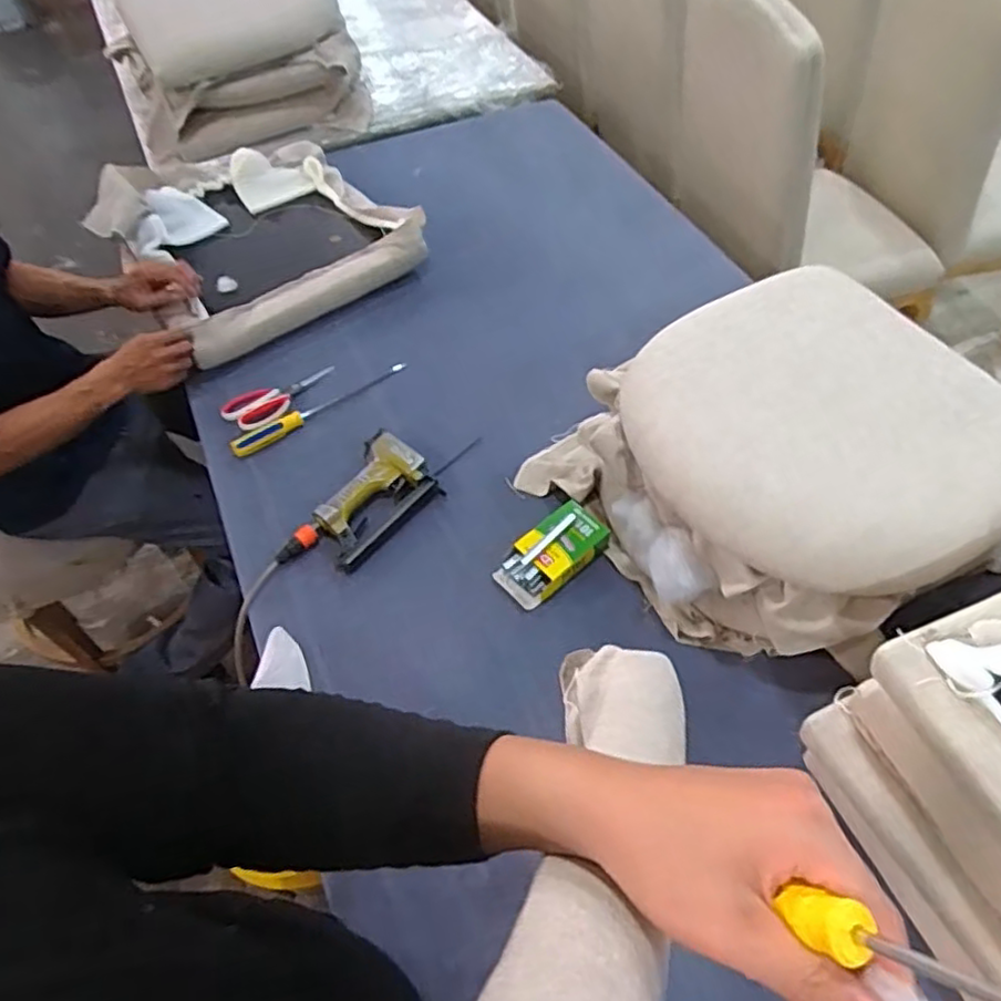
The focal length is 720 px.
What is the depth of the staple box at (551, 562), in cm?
95.3
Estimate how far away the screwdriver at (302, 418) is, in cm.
113.1
